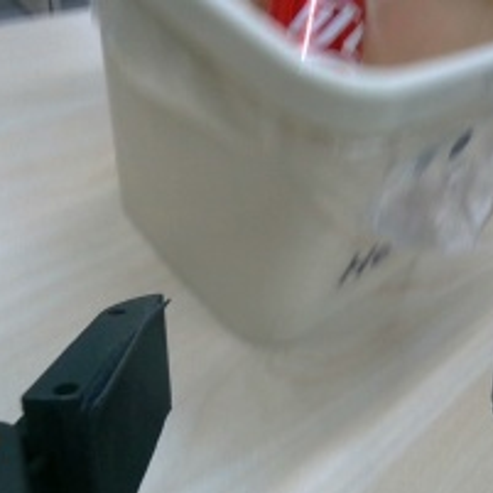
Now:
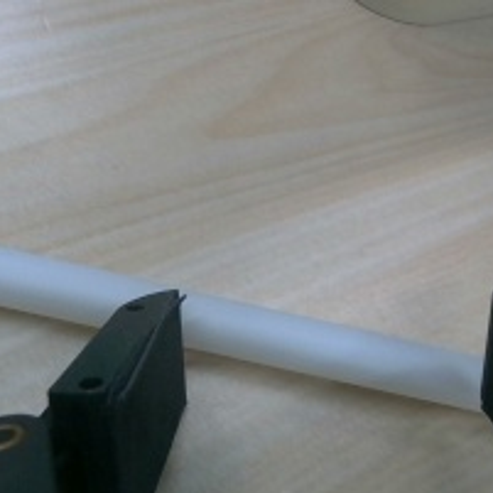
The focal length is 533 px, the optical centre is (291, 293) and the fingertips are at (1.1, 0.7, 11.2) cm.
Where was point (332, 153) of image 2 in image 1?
[241, 483]
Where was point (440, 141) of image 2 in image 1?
[310, 447]
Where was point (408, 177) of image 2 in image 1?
[293, 487]
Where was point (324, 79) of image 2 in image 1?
[227, 419]
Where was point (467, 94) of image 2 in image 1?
[324, 398]
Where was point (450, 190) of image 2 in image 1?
[322, 487]
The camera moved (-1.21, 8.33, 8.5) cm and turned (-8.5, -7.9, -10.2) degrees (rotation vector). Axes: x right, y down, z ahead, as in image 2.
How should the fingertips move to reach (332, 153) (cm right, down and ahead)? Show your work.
In image 1: (241, 483)
Lens distortion: small
Corrected for the turn = (241, 483) rotated by (8.5, 7.9, 10.2) degrees = (290, 392)
Shift in y = 392 - 153 = 239 px
Pixels from centre = 392 - 293 = 99 px
Depth = (focal length * move down - pixels from centre * move ahead) / shift = (533 * 8.33 - 99 * 8.5) / 239 = (4439.89 - 841.5) / 239 = 3598.39 / 239 = 15.1 cm
Right of the camera = (x - centre x) * depth / focal length = (332 - 291) * 15.1 / 533 = 1.2 cm
Down from the camera = (y - centre y) * depth / focal length = (153 - 293) * 15.1 / 533 = -4.0 cm
Offset = (right, down, depth) - fingertips = (1.2, -4.0, 15.1) - (1.1, 0.7, 11.2) = (0.1, -4.7, 3.9) cm
Between the fingers? no
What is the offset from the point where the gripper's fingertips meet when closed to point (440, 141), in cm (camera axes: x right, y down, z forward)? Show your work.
In image 1: (310, 447)
Lens distortion: small
Corrected for the turn = (310, 447) rotated by (8.5, 7.9, 10.2) degrees = (362, 373)
Shift in y = 373 - 141 = 232 px
Pixels from centre = 373 - 293 = 80 px
Depth = (focal length * move down - pixels from centre * move ahead) / shift = (533 * 8.33 - 80 * 8.5) / 232 = (4439.89 - 680) / 232 = 3759.89 / 232 = 16.2 cm
Right of the camera = (x - centre x) * depth / focal length = (440 - 291) * 16.2 / 533 = 4.5 cm
Down from the camera = (y - centre y) * depth / focal length = (141 - 293) * 16.2 / 533 = -4.6 cm
Offset = (right, down, depth) - fingertips = (4.5, -4.6, 16.2) - (1.1, 0.7, 11.2) = (3.4, -5.3, 5.0) cm
Between the fingers? no
